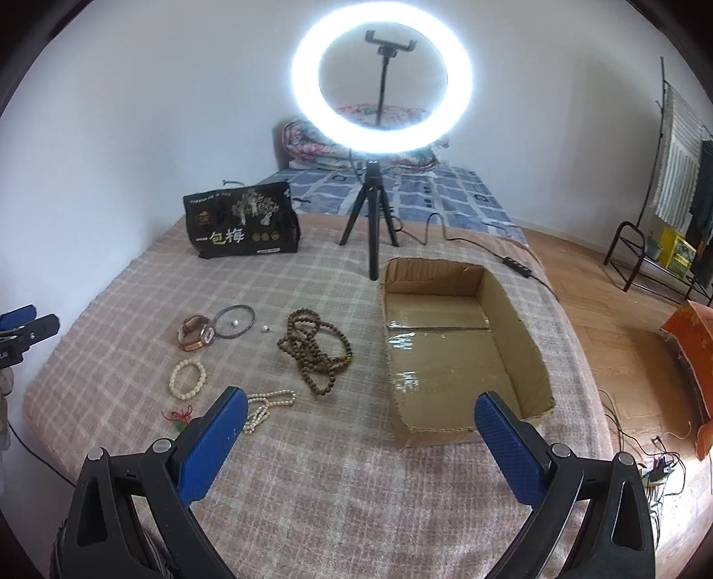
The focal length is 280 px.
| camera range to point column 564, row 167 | 121.1 cm |
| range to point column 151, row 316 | 37.9 cm |
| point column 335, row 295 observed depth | 42.9 cm |
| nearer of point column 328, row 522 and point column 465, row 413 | point column 328, row 522 |
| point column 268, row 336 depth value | 36.2 cm |
